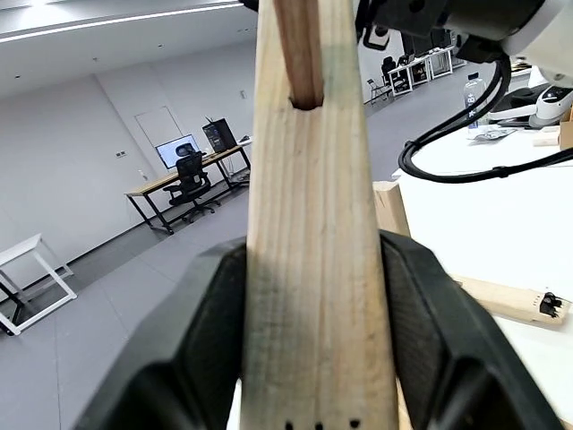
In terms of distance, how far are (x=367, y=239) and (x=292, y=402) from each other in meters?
0.047

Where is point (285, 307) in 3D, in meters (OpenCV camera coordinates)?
(-0.003, 0.022, 0.075)

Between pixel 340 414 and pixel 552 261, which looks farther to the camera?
pixel 552 261

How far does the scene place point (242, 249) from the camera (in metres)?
0.082

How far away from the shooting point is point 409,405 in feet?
0.209

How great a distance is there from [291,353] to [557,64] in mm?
267

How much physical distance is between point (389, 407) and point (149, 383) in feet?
0.174

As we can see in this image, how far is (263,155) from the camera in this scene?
91 millimetres

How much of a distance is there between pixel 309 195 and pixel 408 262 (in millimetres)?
35

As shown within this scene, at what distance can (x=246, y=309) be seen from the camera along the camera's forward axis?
0.076 meters

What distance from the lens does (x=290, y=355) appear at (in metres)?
0.071

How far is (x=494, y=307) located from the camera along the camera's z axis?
33.7 cm

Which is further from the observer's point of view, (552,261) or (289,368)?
(552,261)

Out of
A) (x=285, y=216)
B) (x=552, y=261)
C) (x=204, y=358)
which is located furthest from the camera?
(x=552, y=261)

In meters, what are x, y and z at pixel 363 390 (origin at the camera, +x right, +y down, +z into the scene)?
(0.017, 0.039, 0.066)

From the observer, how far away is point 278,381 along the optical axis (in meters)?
0.070

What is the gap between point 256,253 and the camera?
3.20 inches

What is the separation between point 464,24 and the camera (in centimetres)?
17.1

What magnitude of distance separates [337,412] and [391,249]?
44 millimetres

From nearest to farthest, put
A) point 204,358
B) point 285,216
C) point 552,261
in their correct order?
1. point 204,358
2. point 285,216
3. point 552,261

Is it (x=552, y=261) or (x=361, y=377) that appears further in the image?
(x=552, y=261)

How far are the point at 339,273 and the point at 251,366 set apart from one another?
34 mm

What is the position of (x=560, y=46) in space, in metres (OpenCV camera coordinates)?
(0.180, -0.124, 0.176)
